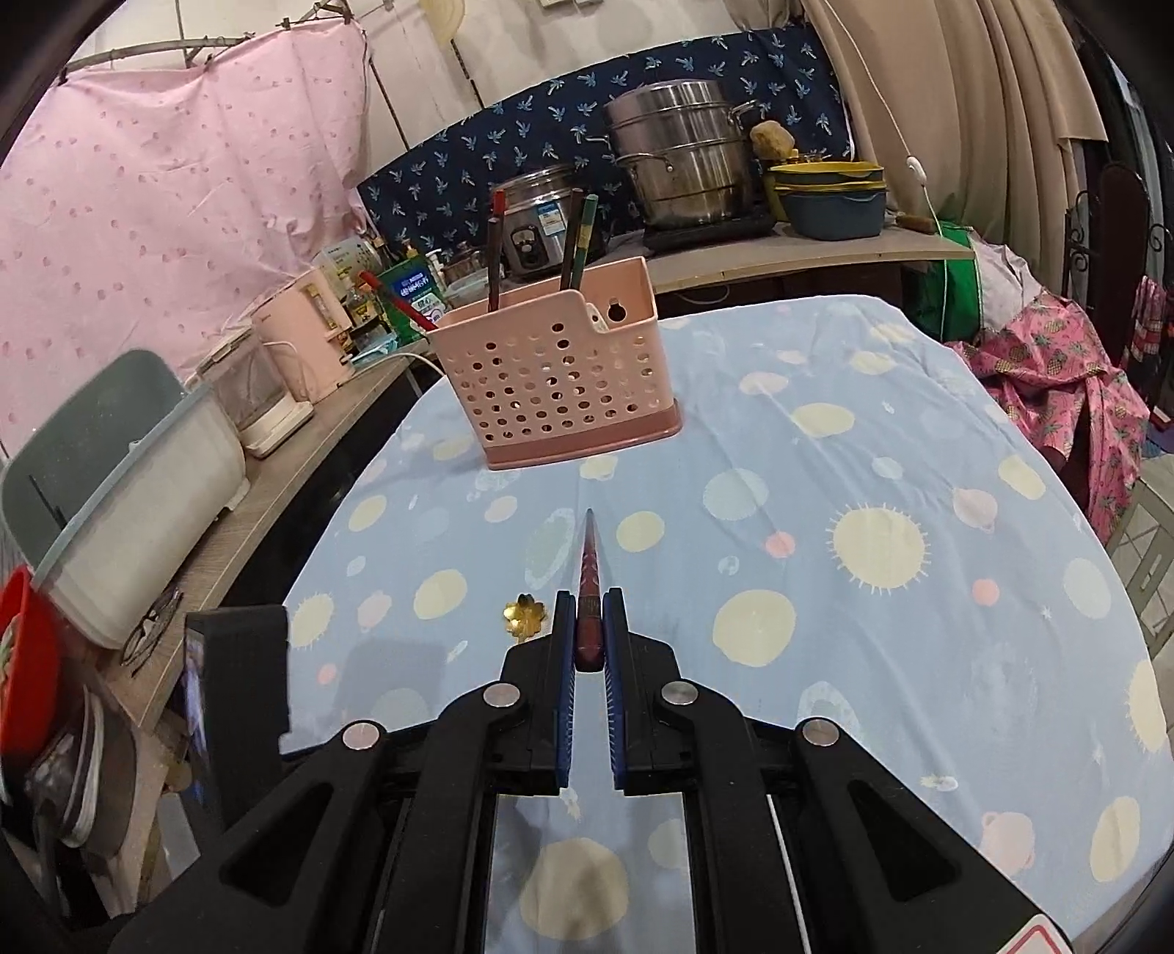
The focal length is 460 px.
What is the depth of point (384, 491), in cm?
46.5
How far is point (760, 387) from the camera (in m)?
0.398
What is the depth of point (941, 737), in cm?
14.2
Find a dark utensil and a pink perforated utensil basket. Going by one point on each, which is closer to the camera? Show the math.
Dark utensil: at (569, 253), depth ≈ 28.9 cm
Pink perforated utensil basket: at (548, 385), depth ≈ 36.4 cm
Depths: 28.9 < 36.4
Closer to the camera: dark utensil
